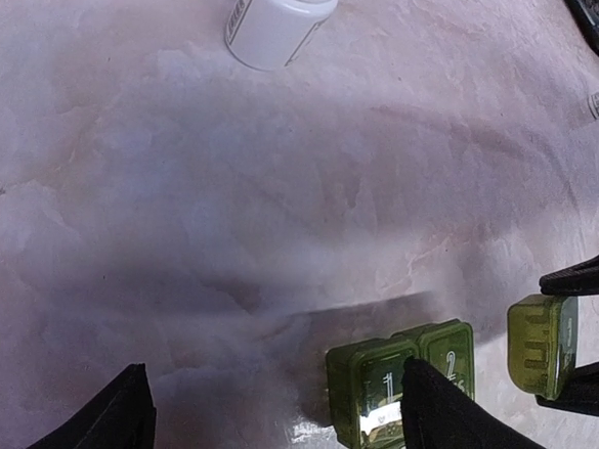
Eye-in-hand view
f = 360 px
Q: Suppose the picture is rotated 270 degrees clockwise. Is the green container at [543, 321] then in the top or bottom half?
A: top
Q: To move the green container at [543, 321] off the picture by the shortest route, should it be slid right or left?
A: right
